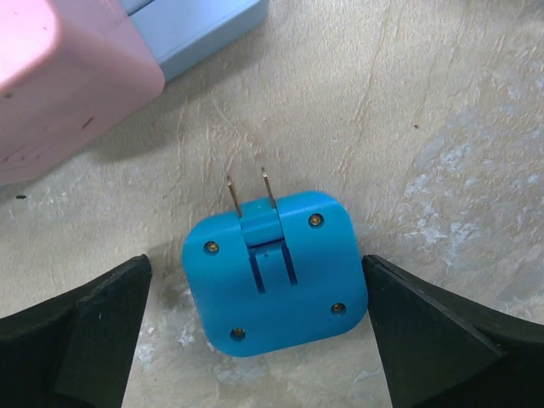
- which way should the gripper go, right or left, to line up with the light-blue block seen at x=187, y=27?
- left
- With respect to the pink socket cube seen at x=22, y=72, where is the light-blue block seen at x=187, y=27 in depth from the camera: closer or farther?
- farther
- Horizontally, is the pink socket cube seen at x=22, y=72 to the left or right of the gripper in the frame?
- left
